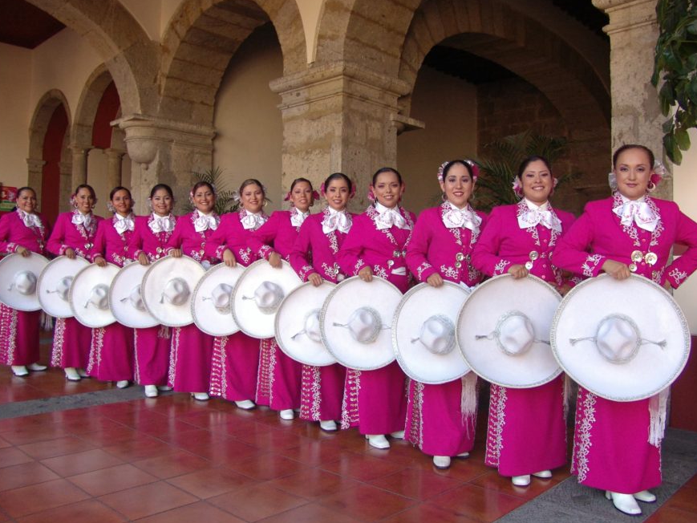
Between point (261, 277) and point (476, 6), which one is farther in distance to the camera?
point (476, 6)

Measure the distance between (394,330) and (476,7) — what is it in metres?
5.34

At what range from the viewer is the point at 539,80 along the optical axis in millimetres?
8943

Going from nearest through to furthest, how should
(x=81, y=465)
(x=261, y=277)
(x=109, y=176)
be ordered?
(x=81, y=465) → (x=261, y=277) → (x=109, y=176)

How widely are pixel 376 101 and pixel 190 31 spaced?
9.88ft

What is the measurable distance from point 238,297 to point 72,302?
5.53 feet

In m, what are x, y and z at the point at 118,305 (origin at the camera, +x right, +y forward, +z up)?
(-1.77, 4.75, -0.33)

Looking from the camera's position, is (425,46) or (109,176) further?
(109,176)

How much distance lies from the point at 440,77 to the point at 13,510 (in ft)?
31.8

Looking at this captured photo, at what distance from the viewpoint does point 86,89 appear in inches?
400

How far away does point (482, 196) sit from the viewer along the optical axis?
323 inches

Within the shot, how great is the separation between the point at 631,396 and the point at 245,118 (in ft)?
22.2

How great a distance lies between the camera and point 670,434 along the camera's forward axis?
3.64 m

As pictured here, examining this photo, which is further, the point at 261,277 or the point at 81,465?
the point at 261,277

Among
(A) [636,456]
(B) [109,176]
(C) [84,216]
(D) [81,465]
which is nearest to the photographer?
(A) [636,456]

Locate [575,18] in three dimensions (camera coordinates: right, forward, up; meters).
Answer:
(3.19, 8.73, 3.42)

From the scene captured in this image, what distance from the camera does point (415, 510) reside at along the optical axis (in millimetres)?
2708

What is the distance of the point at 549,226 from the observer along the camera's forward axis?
3113mm

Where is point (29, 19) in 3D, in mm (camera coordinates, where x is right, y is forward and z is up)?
(-5217, 10051, 3953)

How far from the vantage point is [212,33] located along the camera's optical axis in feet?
24.2

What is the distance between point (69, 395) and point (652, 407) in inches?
159

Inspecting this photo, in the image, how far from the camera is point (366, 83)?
18.0ft

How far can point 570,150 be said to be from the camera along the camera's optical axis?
9667mm
